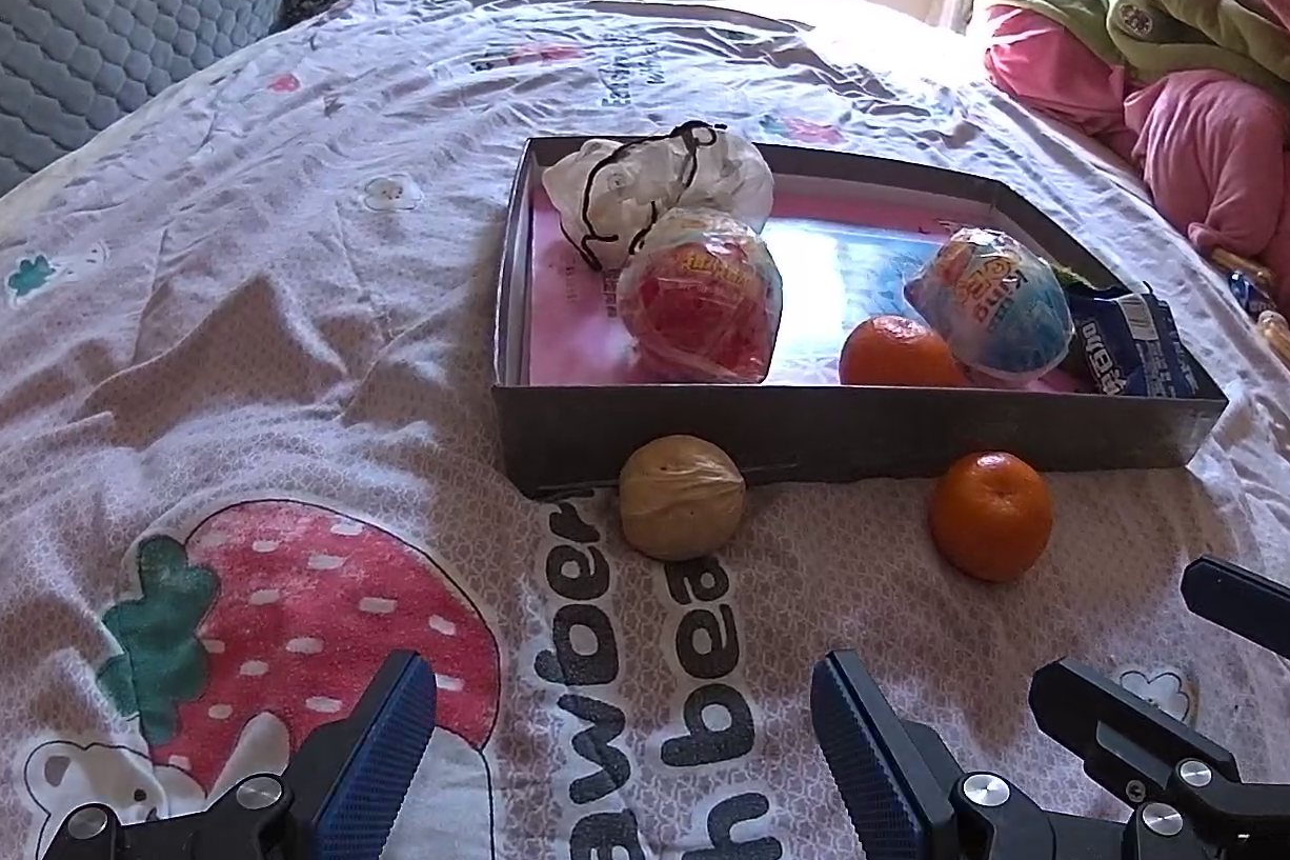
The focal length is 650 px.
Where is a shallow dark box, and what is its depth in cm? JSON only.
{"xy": [851, 437], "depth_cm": 18.3}
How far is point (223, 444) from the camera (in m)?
0.180
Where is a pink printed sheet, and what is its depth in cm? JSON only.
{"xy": [220, 347], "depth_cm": 21.7}
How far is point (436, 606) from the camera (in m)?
0.150
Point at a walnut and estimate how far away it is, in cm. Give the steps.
Position in the image: (680, 497)
Opposite edges: (618, 498), (745, 498)
Apparent size = 745 - 618 = 127 px
Physical size ≈ 3.2 cm
Depth = focal length · physical size / apparent size = 650 · 3.2 / 127 = 16.4 cm
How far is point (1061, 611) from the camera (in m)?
0.167
